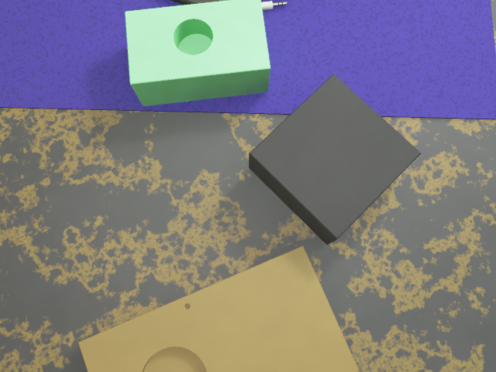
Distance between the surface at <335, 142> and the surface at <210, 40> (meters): 0.142
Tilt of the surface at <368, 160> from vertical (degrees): 90
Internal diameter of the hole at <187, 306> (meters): 0.004
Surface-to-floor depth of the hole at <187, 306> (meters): 0.003
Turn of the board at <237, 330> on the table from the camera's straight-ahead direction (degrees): 68
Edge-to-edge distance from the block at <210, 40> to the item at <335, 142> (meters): 0.038
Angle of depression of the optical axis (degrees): 78
